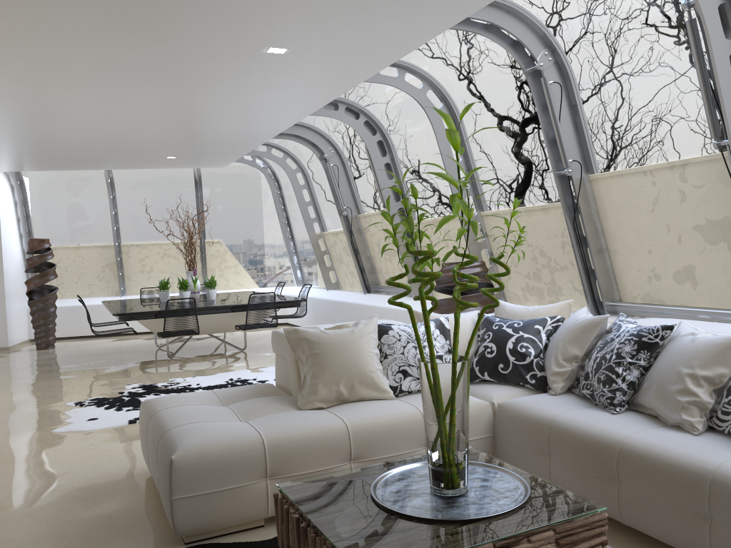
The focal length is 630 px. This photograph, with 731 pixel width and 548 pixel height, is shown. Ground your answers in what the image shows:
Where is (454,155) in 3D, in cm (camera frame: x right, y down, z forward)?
(97, -130, 691)

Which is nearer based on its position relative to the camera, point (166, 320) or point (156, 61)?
point (156, 61)

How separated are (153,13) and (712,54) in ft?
11.1

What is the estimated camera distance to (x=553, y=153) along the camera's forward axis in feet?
17.2

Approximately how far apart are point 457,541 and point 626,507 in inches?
47.7

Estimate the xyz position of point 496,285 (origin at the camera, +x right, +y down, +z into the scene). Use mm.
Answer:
(1440, 130, 6960)

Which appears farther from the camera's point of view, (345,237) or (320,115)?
(345,237)

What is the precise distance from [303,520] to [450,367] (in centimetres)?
79

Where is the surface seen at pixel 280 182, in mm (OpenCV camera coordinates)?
(-1630, -1752, 12094)

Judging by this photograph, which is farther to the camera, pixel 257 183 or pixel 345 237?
pixel 257 183

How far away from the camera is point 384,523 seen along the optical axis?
2.21 m

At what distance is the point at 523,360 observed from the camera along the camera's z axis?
395 centimetres

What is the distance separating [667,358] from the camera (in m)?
3.13

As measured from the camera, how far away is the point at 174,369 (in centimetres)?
796

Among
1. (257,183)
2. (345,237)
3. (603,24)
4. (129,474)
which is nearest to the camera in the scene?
(129,474)

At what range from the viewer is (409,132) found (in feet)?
24.7

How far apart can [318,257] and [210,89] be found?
213 inches

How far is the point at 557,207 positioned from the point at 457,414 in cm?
374

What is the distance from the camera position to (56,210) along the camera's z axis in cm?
1156

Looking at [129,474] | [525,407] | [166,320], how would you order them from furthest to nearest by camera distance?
1. [166,320]
2. [129,474]
3. [525,407]

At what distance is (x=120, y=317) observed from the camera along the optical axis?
773 centimetres

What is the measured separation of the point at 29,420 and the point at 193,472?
346 cm

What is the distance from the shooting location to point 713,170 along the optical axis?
14.0 feet
